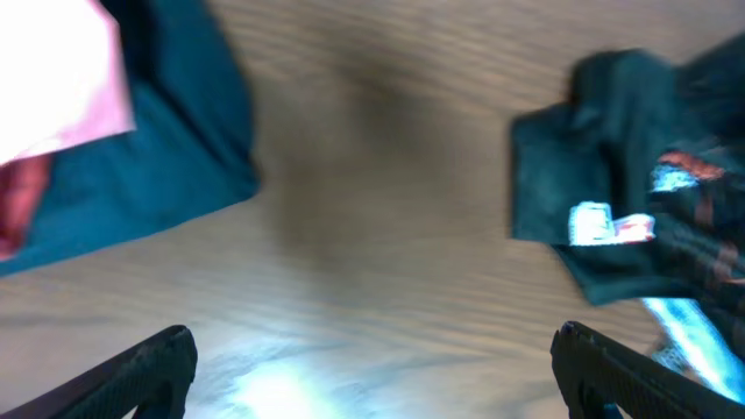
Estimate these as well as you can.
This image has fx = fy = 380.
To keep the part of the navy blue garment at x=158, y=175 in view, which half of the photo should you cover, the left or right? right
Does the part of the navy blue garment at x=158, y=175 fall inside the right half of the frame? no
